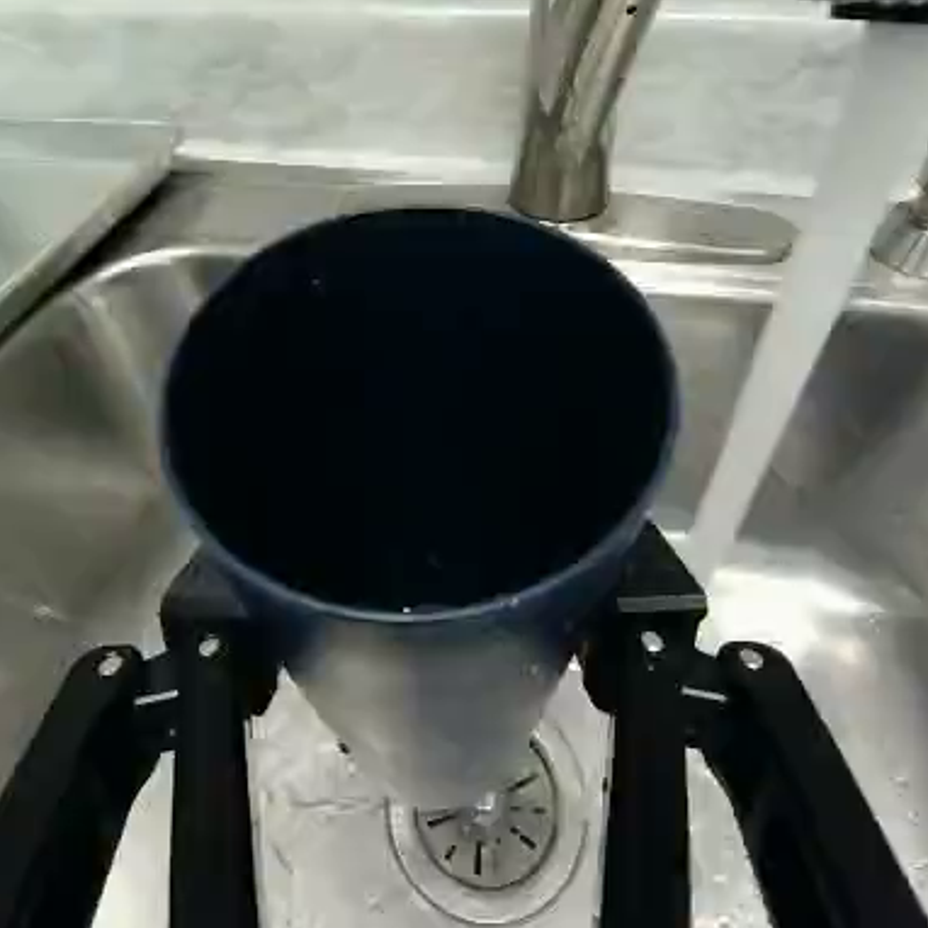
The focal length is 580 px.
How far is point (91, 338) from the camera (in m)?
0.325
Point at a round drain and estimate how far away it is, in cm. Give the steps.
Location: (491, 861)
Opposite edges: (413, 884), (582, 798)
Apparent size = √((582 - 413)² + (884 - 798)²) = 190 px
Real size ≈ 10.3 cm
Distance = focal length × real size / apparent size = 580 × 10.3 / 190 = 31.4 cm
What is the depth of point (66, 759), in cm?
10.0
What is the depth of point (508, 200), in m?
0.333
